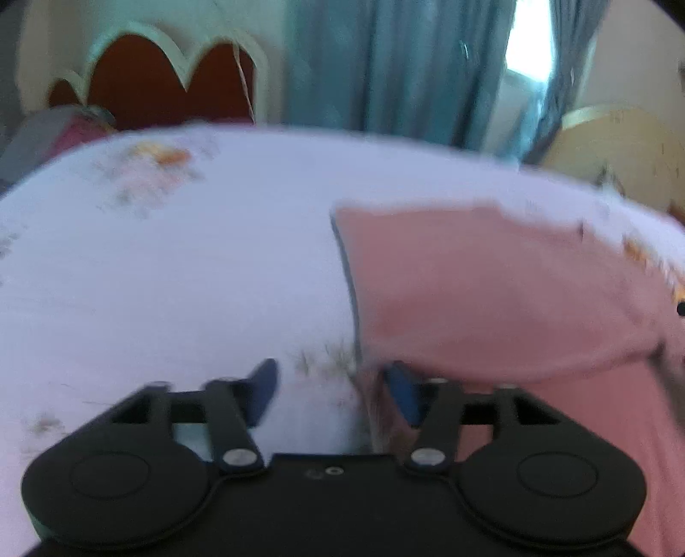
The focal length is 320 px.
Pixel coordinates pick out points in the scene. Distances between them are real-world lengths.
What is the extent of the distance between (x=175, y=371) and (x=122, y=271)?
4.14 inches

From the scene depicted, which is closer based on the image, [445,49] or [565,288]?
[565,288]

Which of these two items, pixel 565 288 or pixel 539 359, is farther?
pixel 565 288

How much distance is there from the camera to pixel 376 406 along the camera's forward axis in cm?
15.0

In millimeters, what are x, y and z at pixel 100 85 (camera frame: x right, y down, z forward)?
(-1151, -1026, 1004)

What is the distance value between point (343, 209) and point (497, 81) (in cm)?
116.6

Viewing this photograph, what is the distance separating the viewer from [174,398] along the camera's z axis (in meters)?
0.085

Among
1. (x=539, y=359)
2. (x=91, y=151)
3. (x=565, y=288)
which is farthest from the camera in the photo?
(x=91, y=151)

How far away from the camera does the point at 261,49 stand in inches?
39.45

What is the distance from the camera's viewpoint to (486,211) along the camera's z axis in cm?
31.4

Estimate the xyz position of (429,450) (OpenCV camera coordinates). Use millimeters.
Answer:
(21, 35, 64)

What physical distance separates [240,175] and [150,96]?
1310 millimetres

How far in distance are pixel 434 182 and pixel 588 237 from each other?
0.759 feet

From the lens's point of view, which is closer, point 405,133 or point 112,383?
point 112,383

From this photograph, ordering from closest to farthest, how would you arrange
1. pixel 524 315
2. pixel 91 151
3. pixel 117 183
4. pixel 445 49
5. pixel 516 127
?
pixel 524 315, pixel 117 183, pixel 91 151, pixel 445 49, pixel 516 127

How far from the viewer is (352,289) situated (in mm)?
214

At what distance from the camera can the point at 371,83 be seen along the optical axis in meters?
1.043

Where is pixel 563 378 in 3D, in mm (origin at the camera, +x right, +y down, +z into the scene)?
(149, 56, 163)

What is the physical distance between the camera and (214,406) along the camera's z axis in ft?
0.271

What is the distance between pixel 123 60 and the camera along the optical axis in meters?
0.949

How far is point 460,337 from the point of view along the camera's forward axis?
0.184 meters

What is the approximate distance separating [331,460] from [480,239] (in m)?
0.259

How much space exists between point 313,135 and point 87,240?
1.158 ft
